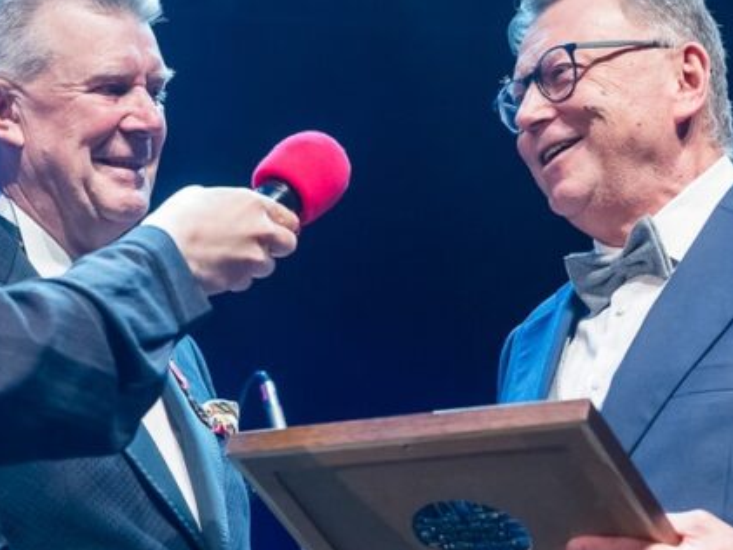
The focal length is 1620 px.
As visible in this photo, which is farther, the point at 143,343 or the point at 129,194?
the point at 129,194

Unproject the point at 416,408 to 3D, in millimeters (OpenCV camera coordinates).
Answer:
(204, 548, 6711)

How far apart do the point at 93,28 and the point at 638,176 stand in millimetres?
998

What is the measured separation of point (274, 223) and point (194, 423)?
2.55ft

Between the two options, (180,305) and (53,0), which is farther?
(53,0)

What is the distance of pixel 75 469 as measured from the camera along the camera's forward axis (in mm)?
2283

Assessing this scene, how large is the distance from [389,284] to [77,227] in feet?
13.1

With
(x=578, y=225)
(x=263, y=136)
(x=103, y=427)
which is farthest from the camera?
(x=263, y=136)

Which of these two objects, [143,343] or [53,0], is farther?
[53,0]

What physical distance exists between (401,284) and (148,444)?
4.44 metres

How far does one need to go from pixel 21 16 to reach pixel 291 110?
3538 mm

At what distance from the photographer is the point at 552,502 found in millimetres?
1828

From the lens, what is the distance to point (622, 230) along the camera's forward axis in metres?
2.75

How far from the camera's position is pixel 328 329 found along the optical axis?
264 inches

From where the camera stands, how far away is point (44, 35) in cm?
290

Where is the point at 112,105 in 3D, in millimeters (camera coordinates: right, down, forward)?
(-453, -304, 2867)

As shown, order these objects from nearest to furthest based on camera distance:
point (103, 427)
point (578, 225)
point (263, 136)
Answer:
point (103, 427) → point (578, 225) → point (263, 136)

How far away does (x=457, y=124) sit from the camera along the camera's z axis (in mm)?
6680

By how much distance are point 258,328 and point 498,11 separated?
61.3 inches

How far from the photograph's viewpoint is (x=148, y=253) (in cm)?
173

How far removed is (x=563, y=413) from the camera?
1.65m

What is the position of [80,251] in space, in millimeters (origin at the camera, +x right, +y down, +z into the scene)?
(-509, -43, 2860)

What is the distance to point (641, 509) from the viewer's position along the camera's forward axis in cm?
178
